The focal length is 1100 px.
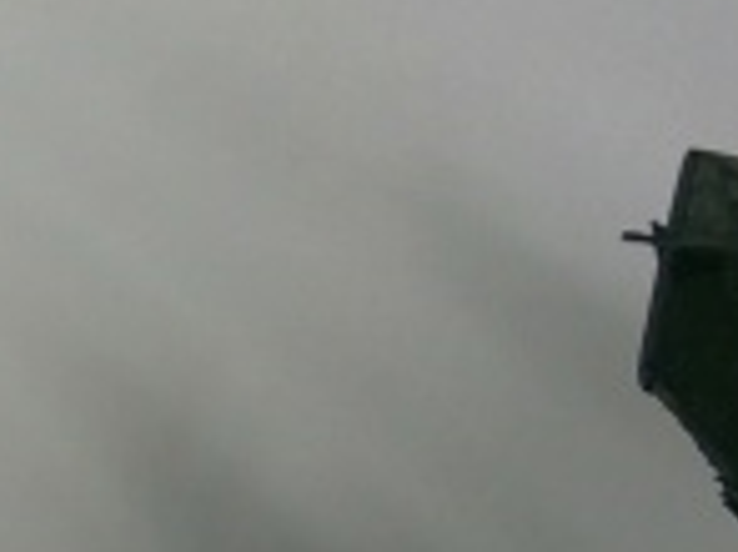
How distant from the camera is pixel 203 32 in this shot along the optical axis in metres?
0.222

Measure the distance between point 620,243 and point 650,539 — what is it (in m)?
0.049

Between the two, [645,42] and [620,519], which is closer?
[620,519]

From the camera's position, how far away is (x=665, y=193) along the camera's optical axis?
8.11 inches

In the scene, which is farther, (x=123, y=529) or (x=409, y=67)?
(x=409, y=67)

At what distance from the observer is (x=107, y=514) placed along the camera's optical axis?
179 mm

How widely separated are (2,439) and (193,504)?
0.035 metres

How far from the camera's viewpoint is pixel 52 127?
0.212m

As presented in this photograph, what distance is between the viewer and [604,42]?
0.220 meters

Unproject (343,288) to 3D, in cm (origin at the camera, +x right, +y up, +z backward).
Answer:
(-0.5, -0.2, -19.7)

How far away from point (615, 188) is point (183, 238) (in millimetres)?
77

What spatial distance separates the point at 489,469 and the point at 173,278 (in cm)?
6.2

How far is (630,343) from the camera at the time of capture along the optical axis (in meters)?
0.194

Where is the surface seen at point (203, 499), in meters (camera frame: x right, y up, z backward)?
(-0.027, -0.036, -0.181)

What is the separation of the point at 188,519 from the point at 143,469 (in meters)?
0.011

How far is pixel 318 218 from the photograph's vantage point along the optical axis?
20.3 cm

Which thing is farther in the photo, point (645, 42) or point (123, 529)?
point (645, 42)

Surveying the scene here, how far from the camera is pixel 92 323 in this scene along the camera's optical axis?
0.194m

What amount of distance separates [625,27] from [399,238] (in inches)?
2.46

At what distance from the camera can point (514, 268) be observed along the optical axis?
0.654 feet

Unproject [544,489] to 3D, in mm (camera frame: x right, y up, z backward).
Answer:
(25, -32, -183)
